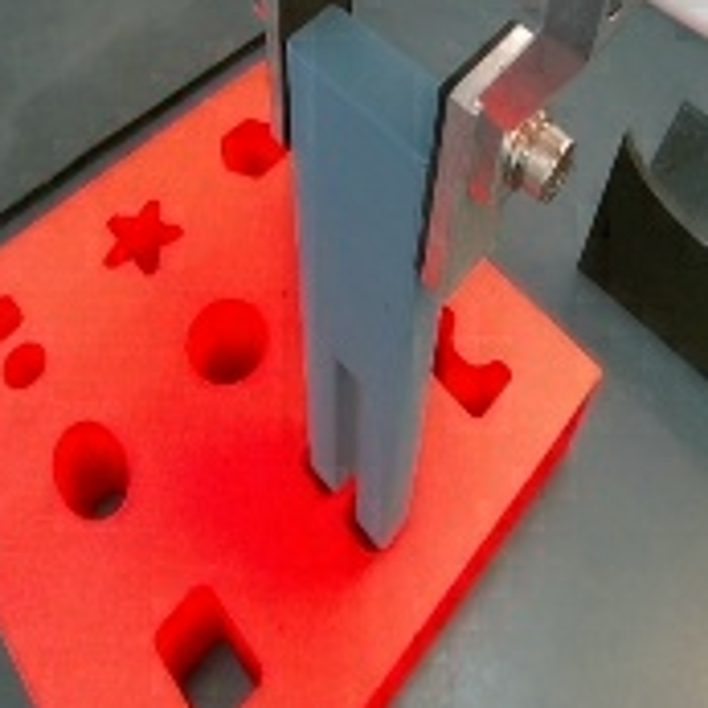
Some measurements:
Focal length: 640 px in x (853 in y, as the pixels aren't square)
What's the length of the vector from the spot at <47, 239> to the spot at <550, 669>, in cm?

approx. 27.0 cm

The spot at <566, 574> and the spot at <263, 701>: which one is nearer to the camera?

the spot at <263, 701>

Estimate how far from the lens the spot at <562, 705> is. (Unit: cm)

approx. 26.8 cm

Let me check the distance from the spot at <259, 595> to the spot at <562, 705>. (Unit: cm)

approx. 13.1 cm

